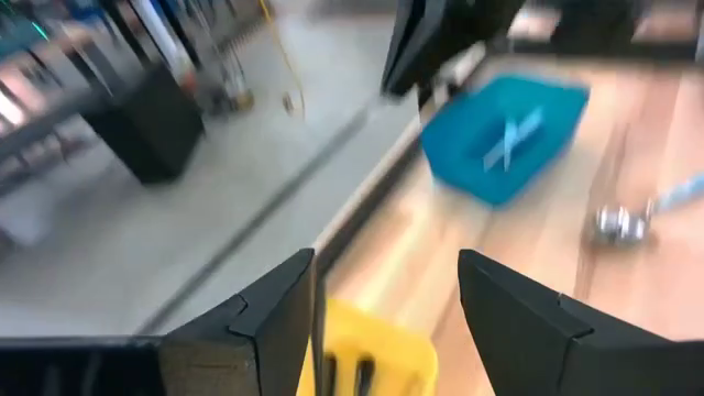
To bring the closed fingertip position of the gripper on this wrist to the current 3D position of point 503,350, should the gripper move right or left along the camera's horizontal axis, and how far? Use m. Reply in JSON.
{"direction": "right", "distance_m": 0.023}

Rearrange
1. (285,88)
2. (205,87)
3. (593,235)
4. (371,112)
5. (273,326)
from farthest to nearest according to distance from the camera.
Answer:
(205,87) > (285,88) > (371,112) > (593,235) > (273,326)

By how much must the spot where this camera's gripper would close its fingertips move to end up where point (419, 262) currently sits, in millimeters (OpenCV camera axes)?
(60, 47, 277)

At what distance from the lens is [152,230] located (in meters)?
1.928

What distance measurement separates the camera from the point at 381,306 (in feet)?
1.182

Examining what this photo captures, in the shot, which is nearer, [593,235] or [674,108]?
[593,235]

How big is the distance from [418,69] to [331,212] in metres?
1.479

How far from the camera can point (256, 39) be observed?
368.7 cm

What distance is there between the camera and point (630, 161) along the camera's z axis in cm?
41.1

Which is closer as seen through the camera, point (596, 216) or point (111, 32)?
point (596, 216)

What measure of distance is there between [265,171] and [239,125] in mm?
663

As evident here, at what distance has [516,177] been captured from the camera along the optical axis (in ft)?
1.257

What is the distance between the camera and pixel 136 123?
1.912 meters

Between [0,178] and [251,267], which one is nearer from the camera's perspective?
[251,267]

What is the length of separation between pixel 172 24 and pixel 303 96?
1.365 m

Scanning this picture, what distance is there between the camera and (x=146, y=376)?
0.117ft

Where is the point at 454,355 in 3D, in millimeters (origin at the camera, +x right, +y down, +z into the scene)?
(87, 135, 310)

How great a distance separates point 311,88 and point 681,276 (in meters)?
2.574

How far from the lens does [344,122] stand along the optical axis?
7.250 ft

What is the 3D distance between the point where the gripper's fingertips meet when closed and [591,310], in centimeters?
5.5

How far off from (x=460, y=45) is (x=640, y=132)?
371 millimetres

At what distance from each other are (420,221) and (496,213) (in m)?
0.086

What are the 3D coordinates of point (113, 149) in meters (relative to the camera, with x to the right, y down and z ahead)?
(-1.368, -0.297, 2.002)

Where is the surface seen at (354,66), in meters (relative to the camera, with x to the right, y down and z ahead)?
(-0.003, -1.028, 2.715)

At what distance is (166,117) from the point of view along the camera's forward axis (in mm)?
2158

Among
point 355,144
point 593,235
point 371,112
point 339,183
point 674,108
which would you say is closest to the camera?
point 593,235

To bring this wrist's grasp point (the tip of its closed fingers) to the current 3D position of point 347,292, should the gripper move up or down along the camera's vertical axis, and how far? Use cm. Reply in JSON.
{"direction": "down", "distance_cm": 7.8}
